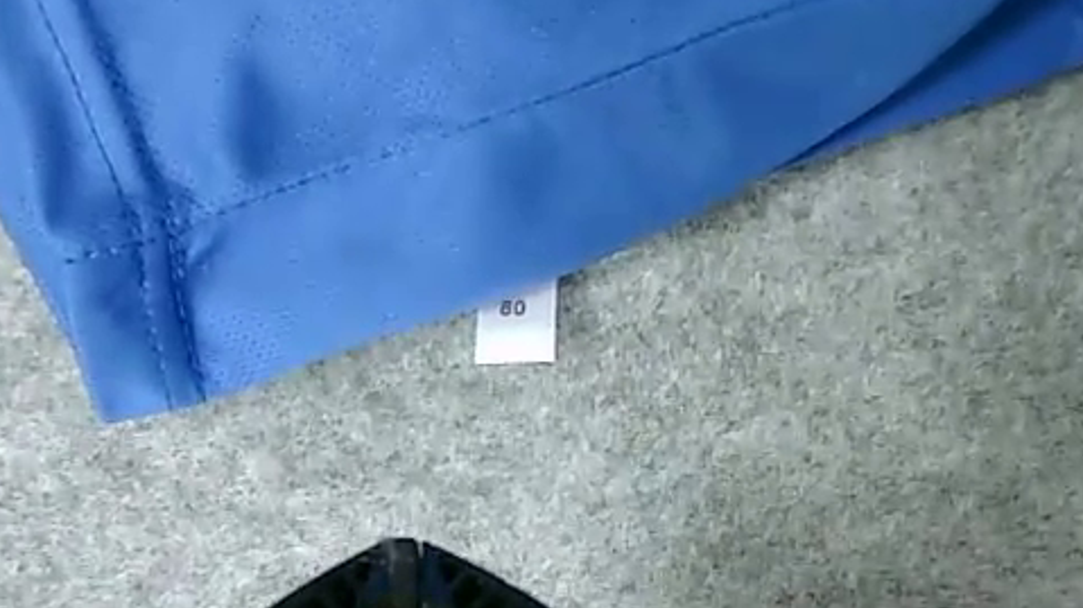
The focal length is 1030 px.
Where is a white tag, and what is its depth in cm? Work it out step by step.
Location: (518, 324)
Opposite edges: (475, 322), (557, 322)
Apparent size = 557 - 475 = 82 px
True size ~ 1.4 cm
Depth = focal length * true size / apparent size = 1030 * 1.4 / 82 = 17.6 cm
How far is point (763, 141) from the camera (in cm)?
16.5
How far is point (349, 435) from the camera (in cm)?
19.1
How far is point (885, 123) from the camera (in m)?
0.17
